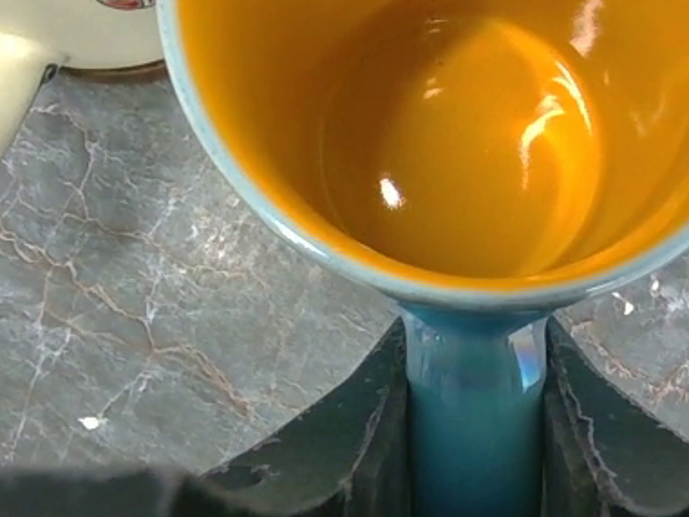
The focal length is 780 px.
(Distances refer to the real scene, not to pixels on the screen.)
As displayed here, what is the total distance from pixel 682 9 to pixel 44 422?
7.57 inches

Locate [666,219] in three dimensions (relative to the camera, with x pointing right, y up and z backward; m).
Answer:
(0.045, 0.005, -0.103)

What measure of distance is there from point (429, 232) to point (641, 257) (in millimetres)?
57

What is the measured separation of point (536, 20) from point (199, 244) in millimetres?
121

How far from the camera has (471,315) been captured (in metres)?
0.102

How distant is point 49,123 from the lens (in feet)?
0.763

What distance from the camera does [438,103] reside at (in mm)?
145

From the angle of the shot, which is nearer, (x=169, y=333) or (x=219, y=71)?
(x=219, y=71)

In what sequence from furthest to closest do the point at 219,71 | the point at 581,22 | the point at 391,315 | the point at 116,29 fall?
the point at 391,315 > the point at 116,29 > the point at 581,22 > the point at 219,71

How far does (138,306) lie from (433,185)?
0.113 m

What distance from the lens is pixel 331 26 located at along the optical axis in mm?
137

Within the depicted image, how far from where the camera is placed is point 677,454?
0.252 feet

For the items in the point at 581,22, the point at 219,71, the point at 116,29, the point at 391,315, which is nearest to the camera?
the point at 219,71

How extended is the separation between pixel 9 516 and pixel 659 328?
20.7 centimetres

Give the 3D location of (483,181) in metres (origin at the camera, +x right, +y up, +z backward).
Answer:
(0.026, 0.014, -0.143)

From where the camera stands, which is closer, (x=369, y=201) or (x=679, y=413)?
(x=369, y=201)

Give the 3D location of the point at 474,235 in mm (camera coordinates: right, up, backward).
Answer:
(24, 4, -142)

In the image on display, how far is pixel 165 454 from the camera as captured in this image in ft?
0.738

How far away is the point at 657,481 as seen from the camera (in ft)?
0.224

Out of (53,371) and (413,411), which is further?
(53,371)

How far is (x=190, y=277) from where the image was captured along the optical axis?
227mm

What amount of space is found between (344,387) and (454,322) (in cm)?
1.7

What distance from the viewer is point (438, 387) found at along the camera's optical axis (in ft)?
0.357
